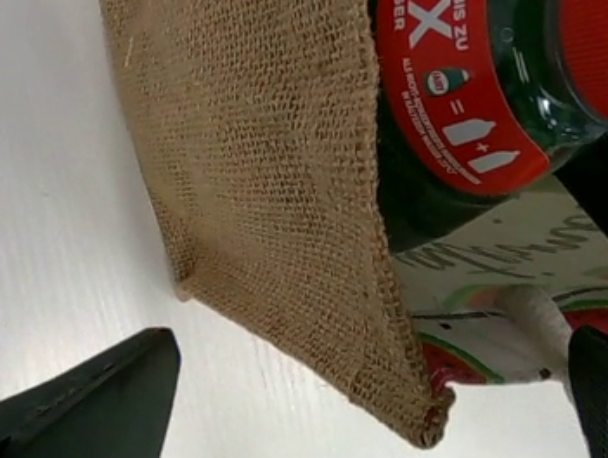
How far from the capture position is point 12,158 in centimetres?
23.5

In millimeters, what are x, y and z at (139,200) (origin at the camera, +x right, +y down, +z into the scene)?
(-60, -10, 254)

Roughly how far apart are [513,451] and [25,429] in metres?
0.311

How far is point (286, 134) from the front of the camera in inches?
5.76

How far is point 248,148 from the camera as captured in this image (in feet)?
0.540

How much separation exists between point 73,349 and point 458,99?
0.187 metres

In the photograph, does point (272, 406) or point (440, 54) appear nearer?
point (440, 54)

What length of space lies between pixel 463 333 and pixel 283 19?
7.5cm

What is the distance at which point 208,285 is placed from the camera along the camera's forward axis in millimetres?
235

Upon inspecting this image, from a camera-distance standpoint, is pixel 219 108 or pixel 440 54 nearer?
pixel 440 54

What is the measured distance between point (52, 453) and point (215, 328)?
0.175m

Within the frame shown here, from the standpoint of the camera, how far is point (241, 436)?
281 millimetres

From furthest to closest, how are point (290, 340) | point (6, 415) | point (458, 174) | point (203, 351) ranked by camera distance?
point (203, 351) → point (290, 340) → point (458, 174) → point (6, 415)

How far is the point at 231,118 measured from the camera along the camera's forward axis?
0.551 feet

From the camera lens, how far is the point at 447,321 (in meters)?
0.152

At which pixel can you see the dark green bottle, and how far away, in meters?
(492,68), 0.105 meters

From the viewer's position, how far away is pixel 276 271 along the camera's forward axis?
184 mm

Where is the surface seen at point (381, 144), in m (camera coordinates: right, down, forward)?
(0.015, -0.016, 0.128)
